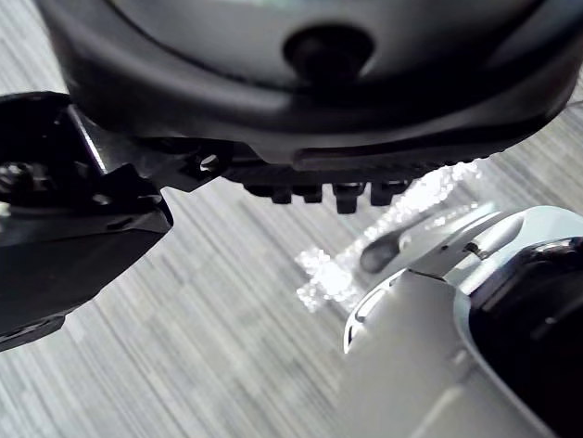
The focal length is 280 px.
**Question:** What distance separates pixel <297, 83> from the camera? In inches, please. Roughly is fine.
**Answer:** 2 in

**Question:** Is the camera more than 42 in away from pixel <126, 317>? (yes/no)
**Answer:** No

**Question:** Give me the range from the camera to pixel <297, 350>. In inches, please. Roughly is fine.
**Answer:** 25 in

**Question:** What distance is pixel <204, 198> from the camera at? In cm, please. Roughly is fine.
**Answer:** 67 cm

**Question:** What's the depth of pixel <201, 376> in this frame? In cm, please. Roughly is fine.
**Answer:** 69 cm

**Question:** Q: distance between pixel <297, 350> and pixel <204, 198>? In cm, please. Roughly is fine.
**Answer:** 42 cm

